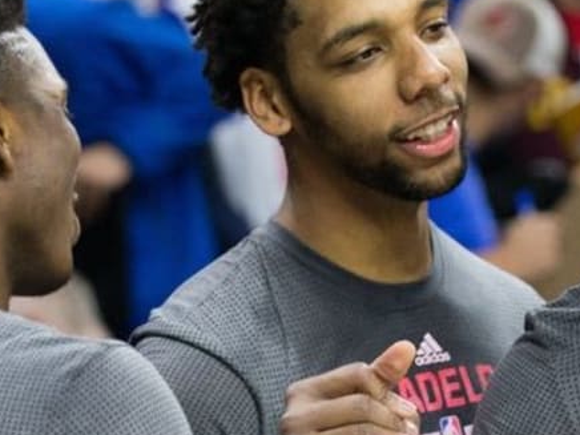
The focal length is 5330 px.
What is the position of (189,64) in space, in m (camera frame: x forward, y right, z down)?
(14.04, -0.26, -0.40)

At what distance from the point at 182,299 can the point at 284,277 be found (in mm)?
220

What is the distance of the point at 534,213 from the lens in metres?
13.9

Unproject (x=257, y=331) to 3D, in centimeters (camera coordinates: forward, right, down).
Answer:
(872, -5, 19)

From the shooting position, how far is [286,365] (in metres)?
8.67

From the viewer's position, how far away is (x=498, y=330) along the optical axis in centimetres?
934

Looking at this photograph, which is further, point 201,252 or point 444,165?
point 201,252

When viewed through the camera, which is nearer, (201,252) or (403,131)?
(403,131)

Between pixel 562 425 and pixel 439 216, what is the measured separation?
413 centimetres

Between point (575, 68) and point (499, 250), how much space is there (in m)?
2.15

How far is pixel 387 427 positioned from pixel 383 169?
1361 mm

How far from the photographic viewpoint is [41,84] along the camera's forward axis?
7691 mm

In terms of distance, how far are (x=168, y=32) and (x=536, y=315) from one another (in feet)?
17.4

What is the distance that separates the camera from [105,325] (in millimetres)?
13752

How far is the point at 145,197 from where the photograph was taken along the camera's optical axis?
1391 centimetres

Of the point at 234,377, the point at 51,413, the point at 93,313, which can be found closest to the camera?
the point at 51,413

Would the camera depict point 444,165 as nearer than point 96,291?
Yes

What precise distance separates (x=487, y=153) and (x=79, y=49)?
148 cm

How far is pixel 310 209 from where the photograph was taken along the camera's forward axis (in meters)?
9.17

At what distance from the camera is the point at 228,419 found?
8.46 m

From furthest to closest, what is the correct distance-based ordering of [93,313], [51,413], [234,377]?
[93,313] > [234,377] > [51,413]

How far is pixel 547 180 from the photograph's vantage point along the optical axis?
14209 mm

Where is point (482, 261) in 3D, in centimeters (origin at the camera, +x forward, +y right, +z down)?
(976, 35, 8)
